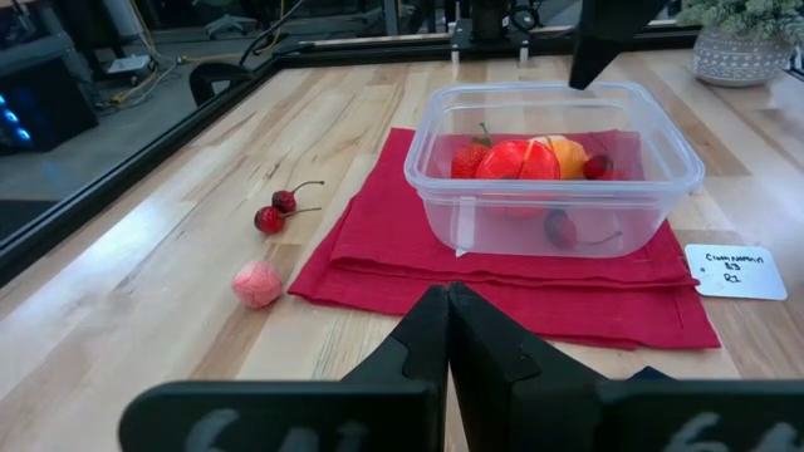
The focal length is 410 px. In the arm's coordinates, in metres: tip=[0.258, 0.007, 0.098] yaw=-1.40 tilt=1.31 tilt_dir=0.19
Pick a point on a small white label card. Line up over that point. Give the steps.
Small white label card: pixel (736, 271)
Where the gripper would land: below the picture
Gap right in the picture ≈ 0.194 m
Gap up in the picture ≈ 0.117 m
Picture right, in the arm's axes = (cos(yaw), sin(yaw)) = (cos(-1.40), sin(-1.40)) = (0.170, -0.985)
Picture up, in the arm's axes = (-sin(yaw), cos(yaw)) = (0.985, 0.170)
Move = gap right × picture right + gap up × picture up = 0.194 × (0.170, -0.985) + 0.117 × (0.985, 0.170) = (0.148, -0.171) m
Goal = tip + move = (0.258, 0.007) + (0.148, -0.171) = (0.406, -0.164) m
Distance to move = √(0.148² + (-0.171)²) = 0.226 m
Lined up before the move (within 0.02 m)? 0.226 ≥ 0.02, so no
